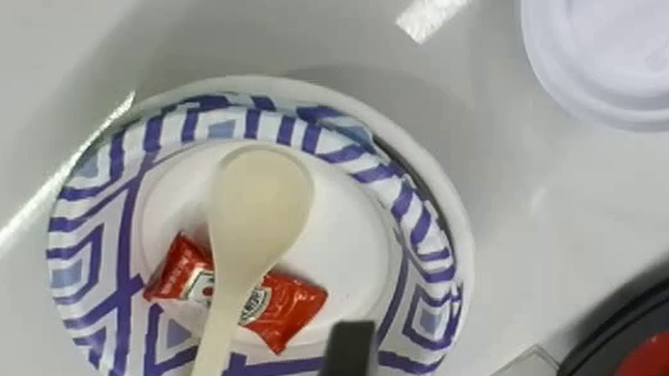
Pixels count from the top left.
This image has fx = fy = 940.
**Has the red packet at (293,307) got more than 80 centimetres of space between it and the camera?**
No

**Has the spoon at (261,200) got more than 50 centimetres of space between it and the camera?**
No

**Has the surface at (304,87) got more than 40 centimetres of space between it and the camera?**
No

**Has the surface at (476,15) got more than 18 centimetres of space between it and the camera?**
Yes

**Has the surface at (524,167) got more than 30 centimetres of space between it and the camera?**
Yes

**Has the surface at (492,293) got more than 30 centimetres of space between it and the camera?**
Yes

